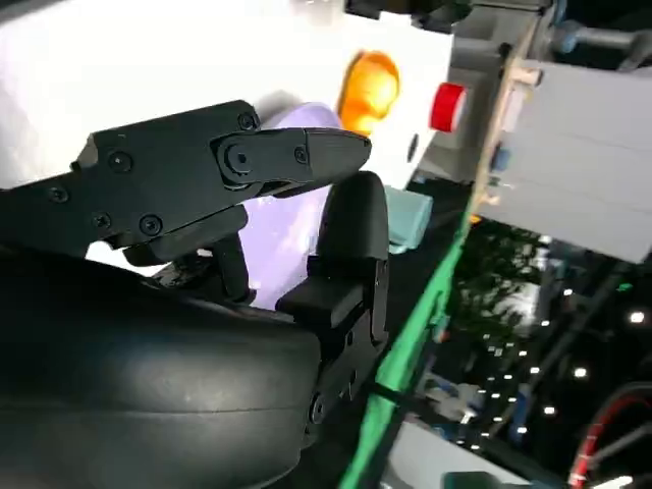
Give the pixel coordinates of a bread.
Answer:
(369, 88)

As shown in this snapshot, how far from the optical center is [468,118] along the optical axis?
2165 millimetres

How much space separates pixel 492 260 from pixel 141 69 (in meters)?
4.17

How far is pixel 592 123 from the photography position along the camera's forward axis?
198.1 centimetres

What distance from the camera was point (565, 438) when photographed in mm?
4502

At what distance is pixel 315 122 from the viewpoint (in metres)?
0.36

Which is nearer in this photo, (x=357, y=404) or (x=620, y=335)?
(x=357, y=404)

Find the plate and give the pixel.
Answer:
[290,219]

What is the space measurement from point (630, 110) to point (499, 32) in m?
0.76

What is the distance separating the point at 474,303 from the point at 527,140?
225.2cm

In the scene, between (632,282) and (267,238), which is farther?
(632,282)

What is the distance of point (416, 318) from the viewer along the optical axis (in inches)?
40.23

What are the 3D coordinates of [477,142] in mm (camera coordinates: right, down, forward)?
(827, -581, 2184)

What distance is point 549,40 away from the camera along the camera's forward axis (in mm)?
2195

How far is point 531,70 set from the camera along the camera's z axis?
1.95 metres

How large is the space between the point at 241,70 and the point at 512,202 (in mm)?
2510

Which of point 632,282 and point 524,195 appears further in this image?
point 632,282

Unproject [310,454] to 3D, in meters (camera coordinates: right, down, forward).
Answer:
(-0.034, 0.429, 0.820)

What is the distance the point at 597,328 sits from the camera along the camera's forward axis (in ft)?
14.35
